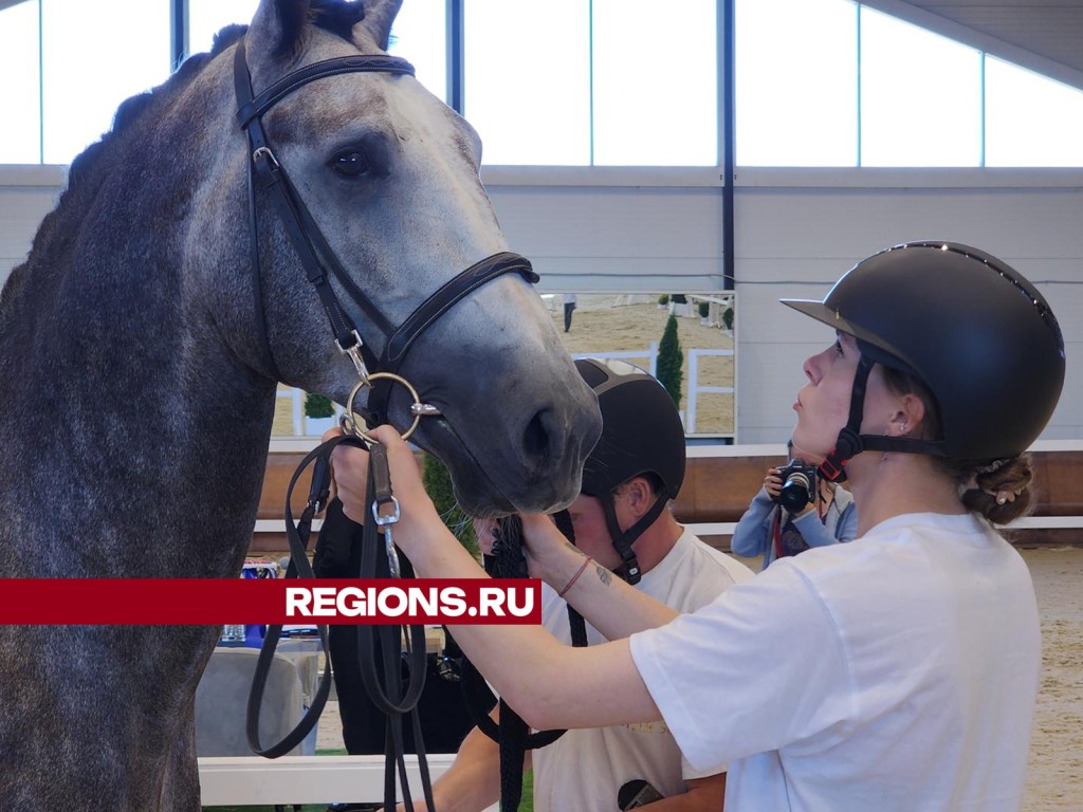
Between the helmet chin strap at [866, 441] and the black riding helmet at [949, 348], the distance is 0.13 m.
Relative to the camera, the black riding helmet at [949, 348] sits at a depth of 1.63 m.
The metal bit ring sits 1.59 m from the camera.
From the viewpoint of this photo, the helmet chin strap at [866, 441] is 1.65 m away.
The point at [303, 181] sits 1.58 m from the camera.
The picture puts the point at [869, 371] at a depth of 1.68 m.
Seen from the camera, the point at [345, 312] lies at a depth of 1.55 m.
